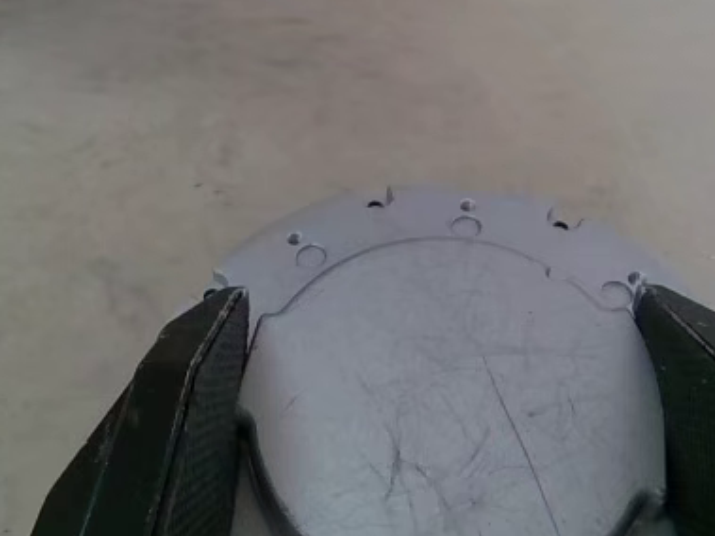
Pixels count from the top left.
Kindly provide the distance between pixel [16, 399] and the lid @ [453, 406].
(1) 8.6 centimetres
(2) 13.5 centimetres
1
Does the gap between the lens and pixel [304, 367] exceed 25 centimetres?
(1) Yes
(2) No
2
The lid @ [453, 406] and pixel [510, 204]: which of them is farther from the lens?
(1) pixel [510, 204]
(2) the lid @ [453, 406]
1
